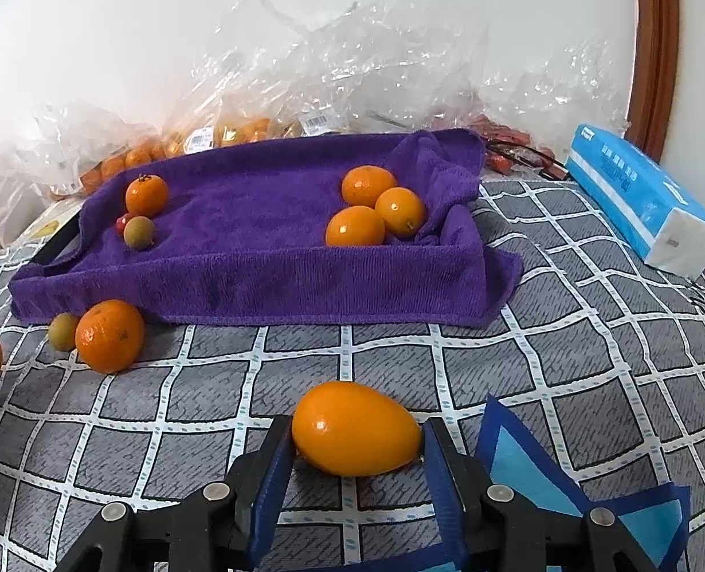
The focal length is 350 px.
Which has the lower depth value, the spot at (369, 103) or the spot at (266, 102)? Tell me briefly. Looks like the spot at (369, 103).
Which has the lower depth value, the spot at (536, 430) or the spot at (616, 269)? Tell me briefly. Looks like the spot at (536, 430).
Which has the lower depth value, the spot at (192, 513) or the spot at (583, 86)? Tell me briefly. Looks like the spot at (192, 513).
Is the spot at (622, 406) at less than 30cm from the camera? yep
Give the 3D distance separating the spot at (616, 269) and the spot at (266, 102). Tell me briefly. 41.4cm
How long would a straight line from the spot at (369, 103) to the spot at (622, 406) be? Tell me briefly. Straight line: 35.1cm.
dist the spot at (536, 430) to the spot at (583, 86)? Tell me briefly. Best guess: 42.5cm.
